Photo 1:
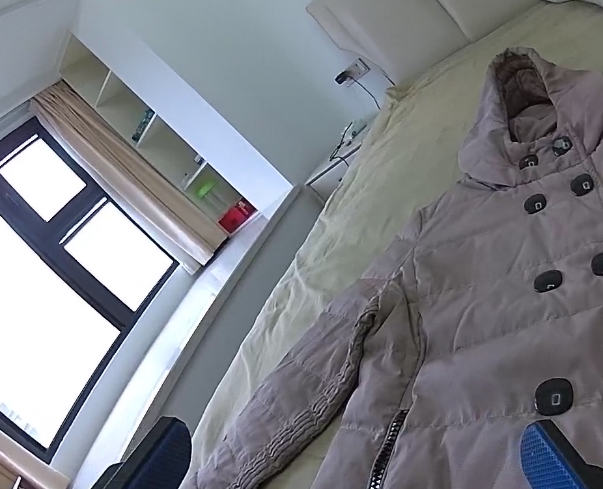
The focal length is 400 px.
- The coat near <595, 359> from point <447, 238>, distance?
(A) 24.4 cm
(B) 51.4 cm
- (A) 24.4 cm
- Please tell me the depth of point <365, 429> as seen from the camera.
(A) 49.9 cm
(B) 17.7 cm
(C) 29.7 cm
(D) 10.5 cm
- (C) 29.7 cm
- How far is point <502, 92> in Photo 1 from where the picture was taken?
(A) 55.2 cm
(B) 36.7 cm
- (A) 55.2 cm
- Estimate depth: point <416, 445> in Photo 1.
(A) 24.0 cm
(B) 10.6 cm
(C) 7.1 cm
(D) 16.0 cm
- (A) 24.0 cm
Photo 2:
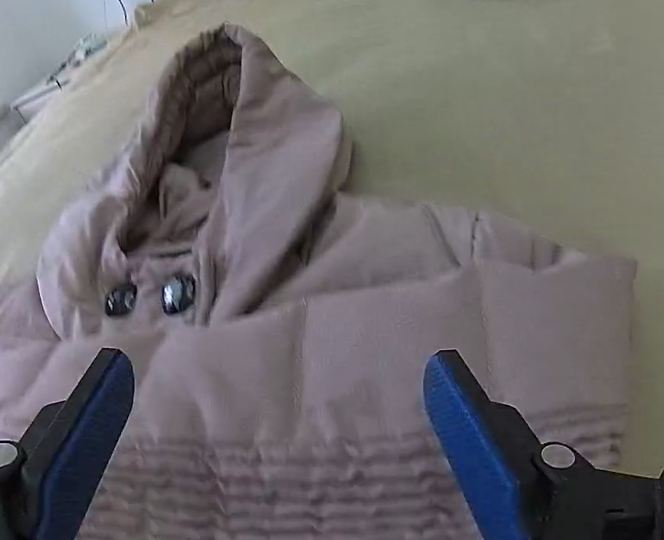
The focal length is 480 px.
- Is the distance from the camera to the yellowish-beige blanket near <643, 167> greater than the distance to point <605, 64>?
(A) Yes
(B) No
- (B) No
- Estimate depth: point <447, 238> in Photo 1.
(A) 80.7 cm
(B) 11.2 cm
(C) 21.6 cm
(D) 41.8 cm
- (D) 41.8 cm
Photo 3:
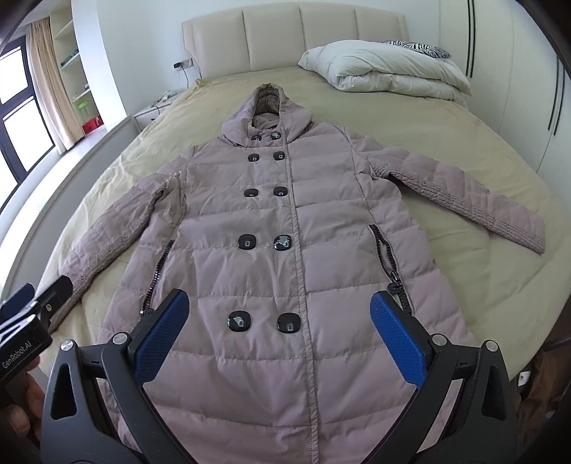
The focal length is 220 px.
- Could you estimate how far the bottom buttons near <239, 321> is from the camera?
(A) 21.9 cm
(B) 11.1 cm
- (A) 21.9 cm
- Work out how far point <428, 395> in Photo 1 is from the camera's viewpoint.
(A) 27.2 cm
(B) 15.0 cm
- (A) 27.2 cm
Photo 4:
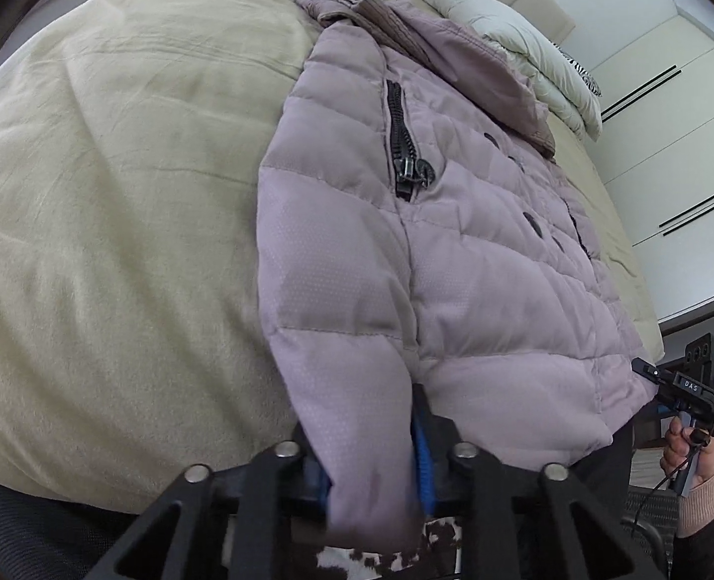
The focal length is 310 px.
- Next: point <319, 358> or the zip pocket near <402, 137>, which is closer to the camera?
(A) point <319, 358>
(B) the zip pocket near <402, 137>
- (A) point <319, 358>
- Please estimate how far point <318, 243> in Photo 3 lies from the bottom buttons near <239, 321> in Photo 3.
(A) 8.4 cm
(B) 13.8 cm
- (B) 13.8 cm
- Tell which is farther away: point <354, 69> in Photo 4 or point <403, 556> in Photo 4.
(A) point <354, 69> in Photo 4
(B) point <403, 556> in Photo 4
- (A) point <354, 69> in Photo 4
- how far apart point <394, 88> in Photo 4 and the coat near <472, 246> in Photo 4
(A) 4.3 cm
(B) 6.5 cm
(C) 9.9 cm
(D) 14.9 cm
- (D) 14.9 cm
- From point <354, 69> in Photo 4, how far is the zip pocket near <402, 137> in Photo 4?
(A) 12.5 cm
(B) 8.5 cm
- (B) 8.5 cm
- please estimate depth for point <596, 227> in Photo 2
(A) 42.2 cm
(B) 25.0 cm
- (B) 25.0 cm
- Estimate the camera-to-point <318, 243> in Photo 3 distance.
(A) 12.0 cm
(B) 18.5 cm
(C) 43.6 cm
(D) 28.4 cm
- (D) 28.4 cm
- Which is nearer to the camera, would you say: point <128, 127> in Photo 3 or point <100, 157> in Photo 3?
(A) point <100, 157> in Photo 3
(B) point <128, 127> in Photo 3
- (A) point <100, 157> in Photo 3
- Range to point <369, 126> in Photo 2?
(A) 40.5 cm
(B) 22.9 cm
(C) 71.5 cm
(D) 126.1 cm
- (A) 40.5 cm
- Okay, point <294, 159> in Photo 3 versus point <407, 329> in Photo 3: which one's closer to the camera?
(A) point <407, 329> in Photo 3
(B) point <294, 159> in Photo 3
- (A) point <407, 329> in Photo 3
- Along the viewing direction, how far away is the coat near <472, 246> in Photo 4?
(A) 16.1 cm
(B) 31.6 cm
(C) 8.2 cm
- (A) 16.1 cm
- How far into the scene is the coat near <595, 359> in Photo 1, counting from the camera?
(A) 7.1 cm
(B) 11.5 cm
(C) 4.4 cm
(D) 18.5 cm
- (D) 18.5 cm
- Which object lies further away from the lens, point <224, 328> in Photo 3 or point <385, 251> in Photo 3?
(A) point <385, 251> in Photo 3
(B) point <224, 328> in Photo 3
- (A) point <385, 251> in Photo 3
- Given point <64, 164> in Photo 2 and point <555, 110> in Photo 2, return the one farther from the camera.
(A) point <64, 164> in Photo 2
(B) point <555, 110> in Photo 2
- (A) point <64, 164> in Photo 2
